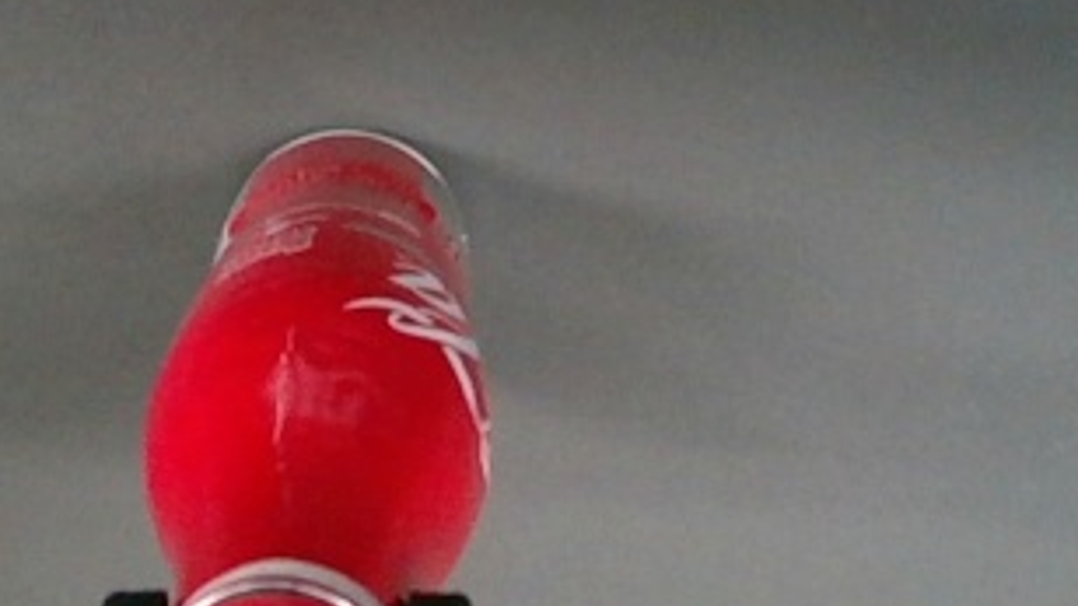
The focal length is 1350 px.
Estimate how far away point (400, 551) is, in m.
0.156
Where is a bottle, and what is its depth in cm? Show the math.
Pixel: (316, 450)
Edge pixels: (154, 517), (472, 523)
Span in pixels = sqrt((472 - 154)^2 + (523 - 517)^2) = 318 px
Actual span: about 4.0 cm
Distance from the camera = focal length * actual span / span in pixels = 1350 * 4.0 / 318 = 17.0 cm
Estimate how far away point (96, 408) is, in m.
0.316
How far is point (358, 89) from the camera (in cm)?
29.7
